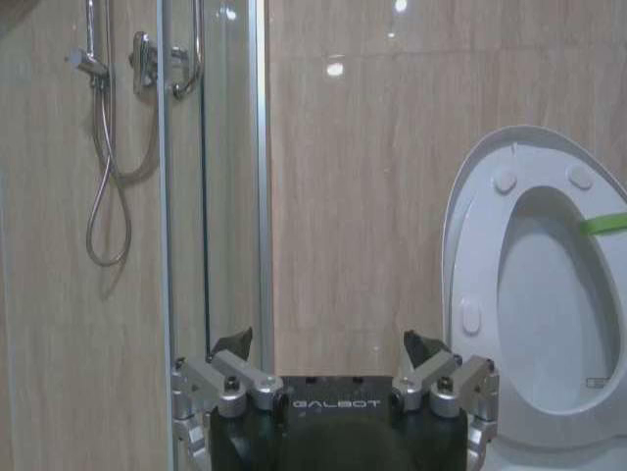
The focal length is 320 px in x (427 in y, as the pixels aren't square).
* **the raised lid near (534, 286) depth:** 24.4 in
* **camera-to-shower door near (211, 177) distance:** 21.9 in
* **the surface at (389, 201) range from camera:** 34.8 in
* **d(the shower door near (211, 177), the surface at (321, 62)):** 20.2 in
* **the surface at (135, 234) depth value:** 37.7 in
